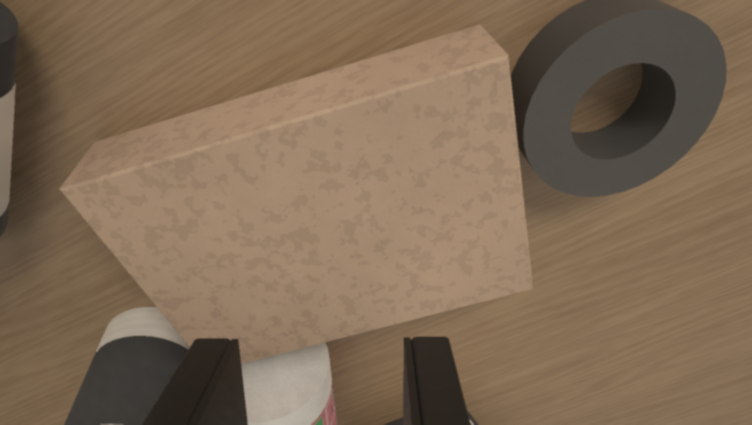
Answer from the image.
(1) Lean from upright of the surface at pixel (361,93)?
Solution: 0 degrees
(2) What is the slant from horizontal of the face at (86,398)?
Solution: 90 degrees
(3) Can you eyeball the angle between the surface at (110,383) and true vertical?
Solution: 0 degrees
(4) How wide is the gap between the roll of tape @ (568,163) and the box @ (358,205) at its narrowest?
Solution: 0.4 cm
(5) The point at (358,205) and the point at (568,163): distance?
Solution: 7.0 cm
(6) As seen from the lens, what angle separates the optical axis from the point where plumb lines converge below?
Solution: 37 degrees
